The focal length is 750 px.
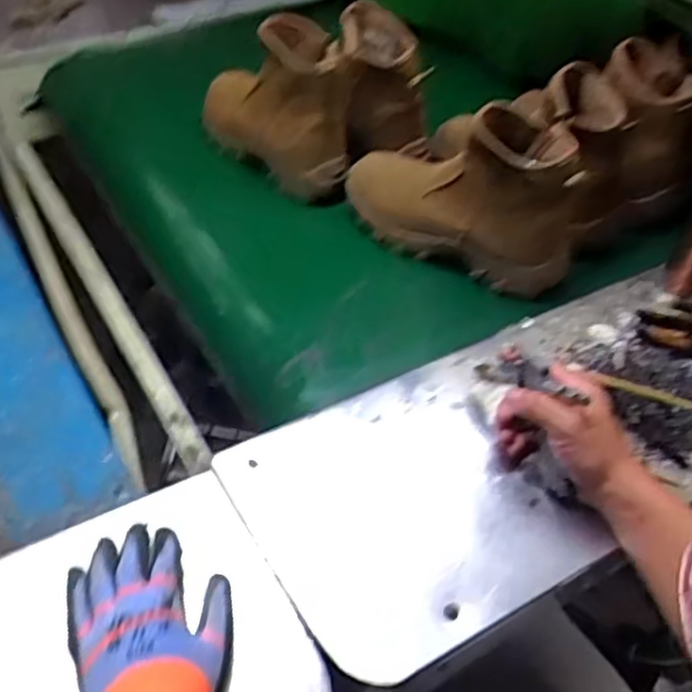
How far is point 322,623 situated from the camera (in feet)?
1.895

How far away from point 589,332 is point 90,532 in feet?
1.648

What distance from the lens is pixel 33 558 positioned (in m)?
0.561

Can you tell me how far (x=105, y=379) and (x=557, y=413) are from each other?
0.467 m

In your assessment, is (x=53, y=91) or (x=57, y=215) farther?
(x=53, y=91)

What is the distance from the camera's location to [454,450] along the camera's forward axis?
67.3cm

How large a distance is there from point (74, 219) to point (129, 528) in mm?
617

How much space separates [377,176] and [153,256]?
314 millimetres

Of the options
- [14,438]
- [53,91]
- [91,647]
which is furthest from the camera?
[53,91]

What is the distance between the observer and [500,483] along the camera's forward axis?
24.71 inches

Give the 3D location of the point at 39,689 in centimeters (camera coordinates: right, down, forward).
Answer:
(-20.8, 23.3, 49.9)

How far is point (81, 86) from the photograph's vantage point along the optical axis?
1.214 metres

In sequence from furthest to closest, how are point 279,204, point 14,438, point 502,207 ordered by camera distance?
point 279,204 > point 502,207 > point 14,438

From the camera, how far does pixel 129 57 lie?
1.225m

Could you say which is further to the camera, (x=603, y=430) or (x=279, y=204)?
(x=279, y=204)

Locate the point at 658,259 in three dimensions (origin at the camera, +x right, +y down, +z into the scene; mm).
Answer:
(361, -99, 878)

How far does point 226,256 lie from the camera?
934mm

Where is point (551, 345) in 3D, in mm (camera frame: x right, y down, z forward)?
(203, 0, 749)

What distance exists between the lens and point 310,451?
66.4 cm

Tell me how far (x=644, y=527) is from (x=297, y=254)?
0.487m

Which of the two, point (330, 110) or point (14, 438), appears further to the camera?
point (330, 110)

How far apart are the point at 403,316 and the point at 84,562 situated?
44.8cm

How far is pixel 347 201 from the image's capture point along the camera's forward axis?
0.908m
